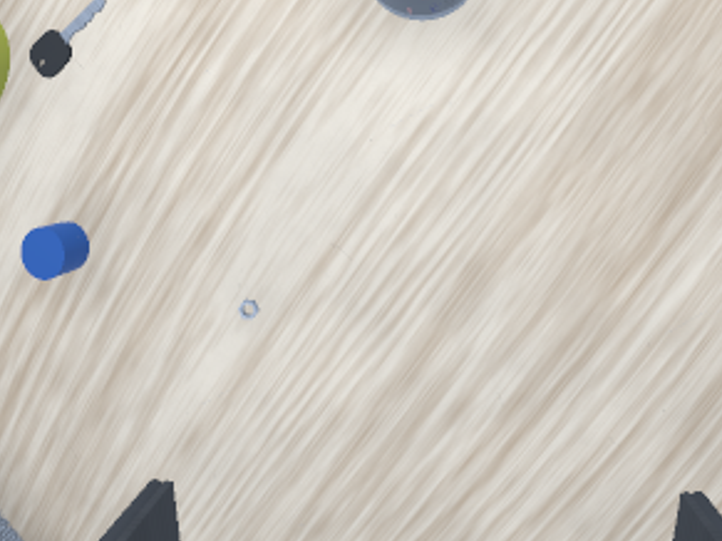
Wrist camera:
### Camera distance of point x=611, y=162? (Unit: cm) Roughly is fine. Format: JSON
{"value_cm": 35}

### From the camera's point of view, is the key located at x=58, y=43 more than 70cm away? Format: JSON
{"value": false}

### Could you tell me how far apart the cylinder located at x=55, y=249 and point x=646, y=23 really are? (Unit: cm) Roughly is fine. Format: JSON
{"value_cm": 34}

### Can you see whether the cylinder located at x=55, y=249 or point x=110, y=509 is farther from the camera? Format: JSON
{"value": "point x=110, y=509"}

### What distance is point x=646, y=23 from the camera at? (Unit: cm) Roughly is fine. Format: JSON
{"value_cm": 34}

